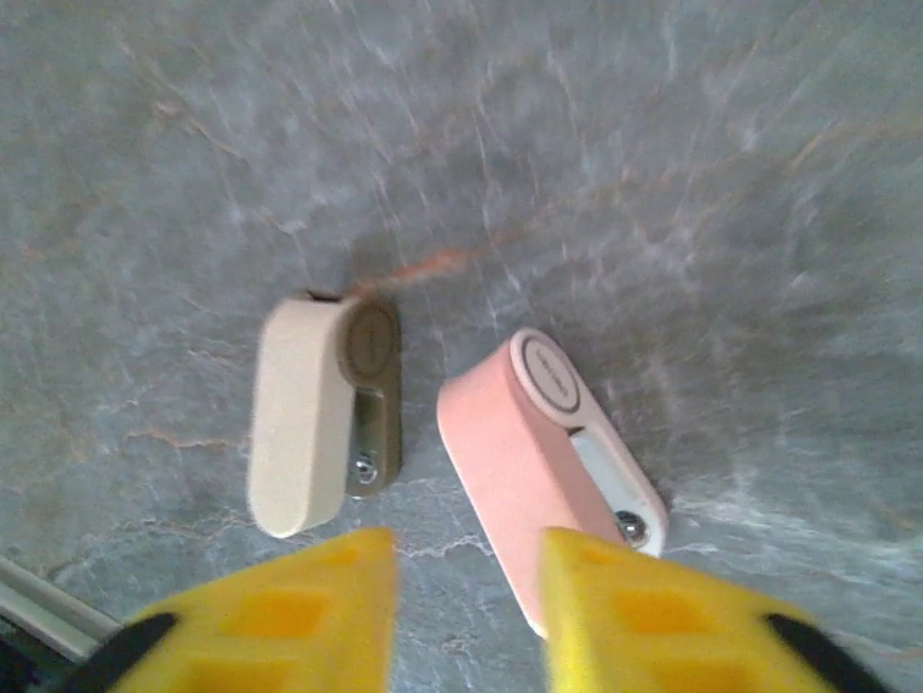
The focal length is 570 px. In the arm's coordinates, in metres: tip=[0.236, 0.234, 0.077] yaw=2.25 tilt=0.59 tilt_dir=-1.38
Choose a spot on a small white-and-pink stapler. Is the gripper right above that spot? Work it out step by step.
Small white-and-pink stapler: pixel (537, 451)
Where the gripper would land: (532, 495)
Error right in the picture ≈ 0.001 m
Error up in the picture ≈ 0.009 m
Picture right, in the arm's axes = (cos(yaw), sin(yaw)) = (cos(2.25), sin(2.25)) = (-0.628, 0.778)
Picture up, in the arm's axes = (-sin(yaw), cos(yaw)) = (-0.778, -0.628)
Move = error right × picture right + error up × picture up = 0.001 × (-0.628, 0.778) + 0.009 × (-0.778, -0.628) = (-0.008, -0.005) m
New position = tip + move = (0.236, 0.234) + (-0.008, -0.005) = (0.228, 0.229) m
Distance to move = √((-0.008)² + (-0.005)²) = 0.009 m
Lined up (within 0.02 m)? 0.009 < 0.02, so yes
